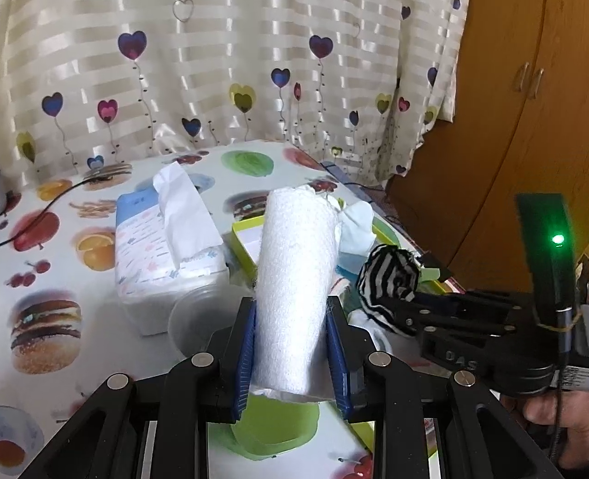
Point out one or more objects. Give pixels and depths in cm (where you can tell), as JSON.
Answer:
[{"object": "tissue pack", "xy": [163, 250], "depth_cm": 19.5}, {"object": "wooden wardrobe", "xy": [533, 79]}, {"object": "rolled white towel", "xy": [296, 287], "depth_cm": 10.8}]

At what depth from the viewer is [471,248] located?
0.879 metres

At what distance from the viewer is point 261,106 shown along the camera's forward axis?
2.040 feet

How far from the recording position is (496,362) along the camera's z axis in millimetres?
107

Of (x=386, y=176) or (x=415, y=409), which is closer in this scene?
(x=415, y=409)

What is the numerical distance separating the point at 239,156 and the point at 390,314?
390mm

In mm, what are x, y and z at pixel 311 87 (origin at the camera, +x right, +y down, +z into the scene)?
(47, -401, 677)

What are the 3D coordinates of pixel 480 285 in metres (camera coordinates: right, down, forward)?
(0.684, 0.174, 0.873)

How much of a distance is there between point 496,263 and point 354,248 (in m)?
0.812

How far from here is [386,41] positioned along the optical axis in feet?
2.157

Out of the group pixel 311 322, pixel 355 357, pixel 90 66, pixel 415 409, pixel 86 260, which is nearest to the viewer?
pixel 415 409

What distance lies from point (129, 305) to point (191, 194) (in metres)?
0.107

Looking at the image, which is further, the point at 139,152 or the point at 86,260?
the point at 139,152

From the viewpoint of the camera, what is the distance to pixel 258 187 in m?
0.416

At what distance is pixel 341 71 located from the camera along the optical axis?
0.669m

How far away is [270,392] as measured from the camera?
3.89 inches

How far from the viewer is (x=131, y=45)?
0.400 m

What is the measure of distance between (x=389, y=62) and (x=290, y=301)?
883 millimetres
